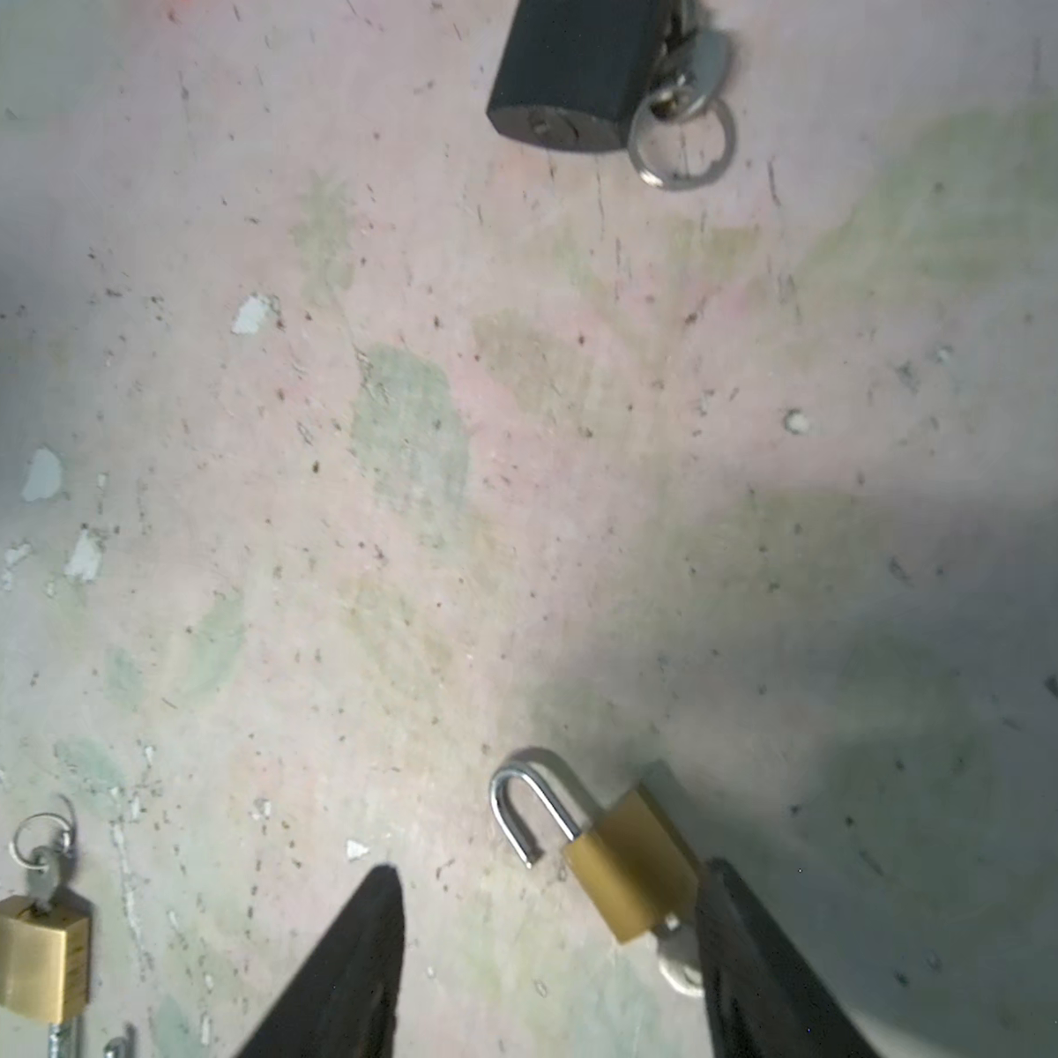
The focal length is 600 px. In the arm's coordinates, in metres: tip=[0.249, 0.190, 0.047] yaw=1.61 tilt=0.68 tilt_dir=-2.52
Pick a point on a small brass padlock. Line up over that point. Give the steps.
Small brass padlock: at (632, 873)
Where the gripper would land: (585, 839)
Offset right in the picture ≈ 0.010 m
Offset up in the picture ≈ -0.004 m
Picture right, in the arm's axes = (cos(yaw), sin(yaw)) = (cos(1.61), sin(1.61)) = (-0.039, 0.999)
Picture up, in the arm's axes = (-sin(yaw), cos(yaw)) = (-0.999, -0.039)
Move = offset right * picture right + offset up * picture up = 0.010 * (-0.039, 0.999) + (-0.004) * (-0.999, -0.039) = (0.004, 0.010) m
Target = tip + move = (0.249, 0.190) + (0.004, 0.010) = (0.253, 0.200) m
Length of the move = sqrt(0.004^2 + 0.010^2) = 0.011 m
Lined up to begin with (within 0.02 m)? 0.011 < 0.02, so yes
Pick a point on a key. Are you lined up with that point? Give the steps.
Key: at (42, 882)
Where the gripper would land: (585, 839)
Offset right in the picture ≈ -0.187 m
Offset up in the picture ≈ -0.040 m
Picture right, in the arm's axes = (cos(yaw), sin(yaw)) = (cos(1.61), sin(1.61)) = (-0.039, 0.999)
Picture up, in the arm's axes = (-sin(yaw), cos(yaw)) = (-0.999, -0.039)
Move = offset right * picture right + offset up * picture up = -0.187 * (-0.039, 0.999) + (-0.040) * (-0.999, -0.039) = (0.047, -0.185) m
Target = tip + move = (0.249, 0.190) + (0.047, -0.185) = (0.296, 0.005) m
Length of the move = sqrt(0.047^2 + (-0.185)^2) = 0.191 m
Lined up (within 0.02 m)? 0.191 >= 0.02, so no
